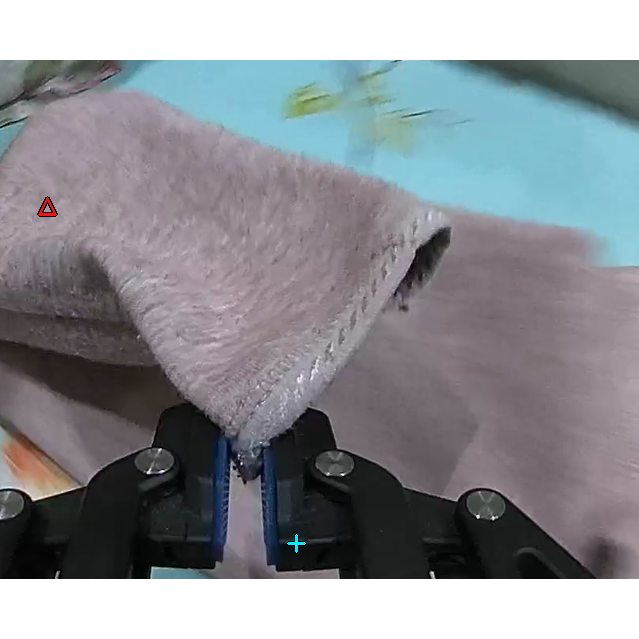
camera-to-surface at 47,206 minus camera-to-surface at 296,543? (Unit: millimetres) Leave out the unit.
70
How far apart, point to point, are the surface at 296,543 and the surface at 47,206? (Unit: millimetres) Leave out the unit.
135
